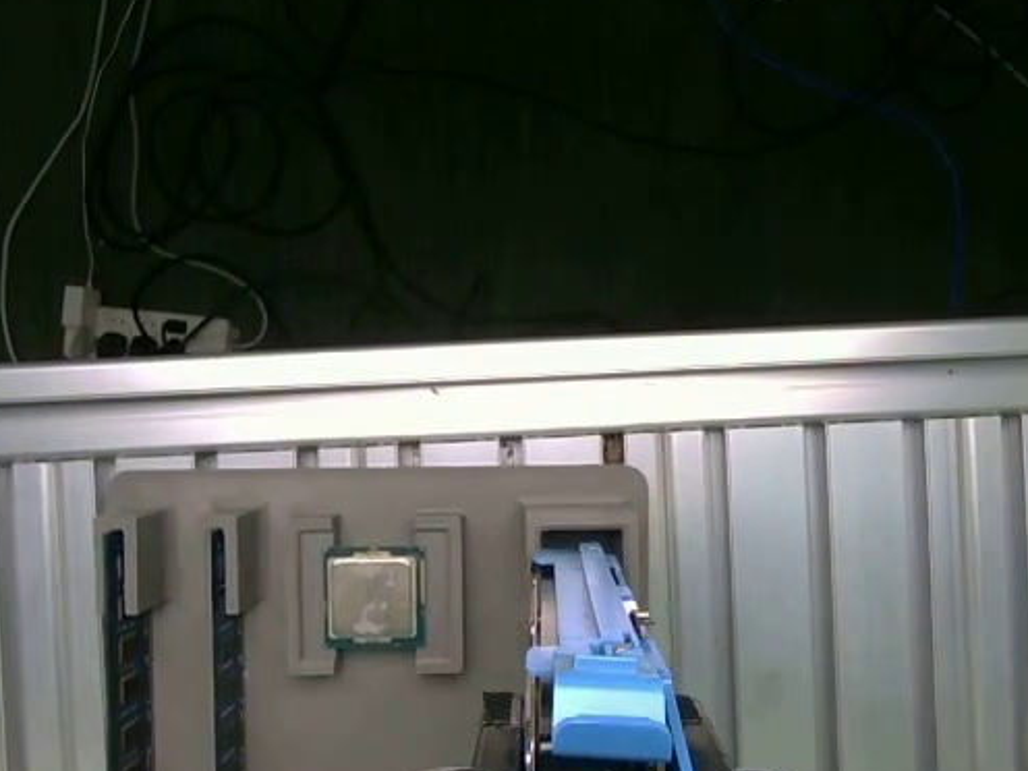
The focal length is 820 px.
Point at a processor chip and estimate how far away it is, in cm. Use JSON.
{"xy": [374, 595], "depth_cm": 30.1}
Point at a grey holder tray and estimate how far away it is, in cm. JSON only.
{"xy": [477, 496], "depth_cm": 31.4}
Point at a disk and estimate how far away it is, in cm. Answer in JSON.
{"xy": [589, 620], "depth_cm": 18.3}
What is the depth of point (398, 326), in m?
1.146
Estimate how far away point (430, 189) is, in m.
1.146
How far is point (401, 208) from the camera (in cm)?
114.6
